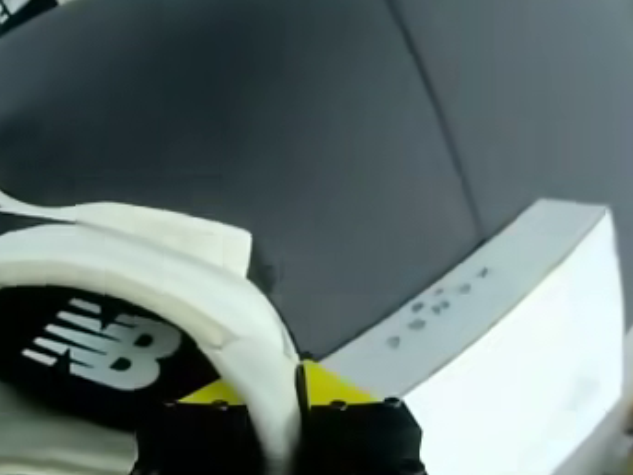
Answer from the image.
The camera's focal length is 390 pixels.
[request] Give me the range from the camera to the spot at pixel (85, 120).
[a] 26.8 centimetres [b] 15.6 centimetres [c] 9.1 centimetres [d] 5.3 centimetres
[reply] [a]
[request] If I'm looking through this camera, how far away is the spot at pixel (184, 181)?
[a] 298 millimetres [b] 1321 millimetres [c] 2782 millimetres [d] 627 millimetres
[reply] [a]
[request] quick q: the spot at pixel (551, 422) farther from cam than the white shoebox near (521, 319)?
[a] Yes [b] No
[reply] [a]
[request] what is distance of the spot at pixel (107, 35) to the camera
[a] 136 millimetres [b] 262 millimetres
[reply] [b]
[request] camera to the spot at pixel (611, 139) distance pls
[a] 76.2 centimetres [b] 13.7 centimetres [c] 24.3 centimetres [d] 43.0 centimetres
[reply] [d]
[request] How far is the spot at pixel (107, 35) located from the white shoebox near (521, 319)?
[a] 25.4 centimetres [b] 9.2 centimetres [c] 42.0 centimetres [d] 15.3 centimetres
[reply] [c]
